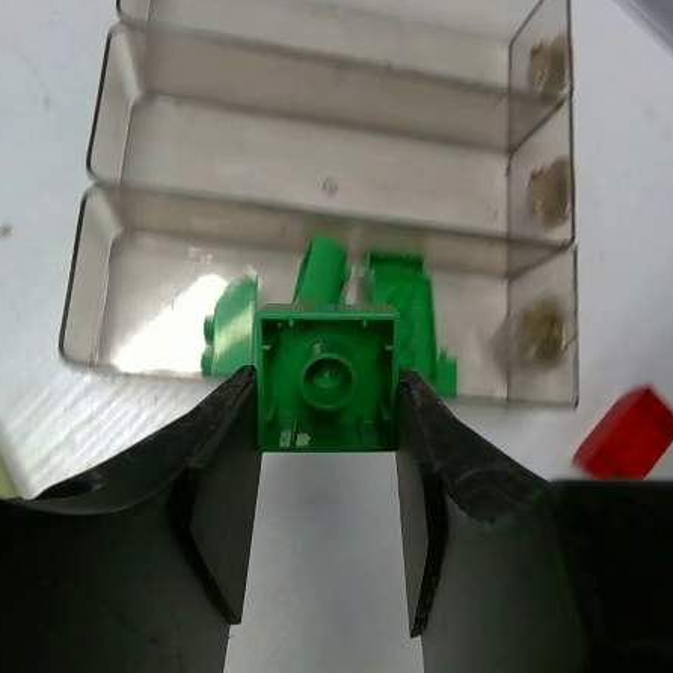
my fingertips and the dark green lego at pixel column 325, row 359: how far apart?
14 mm
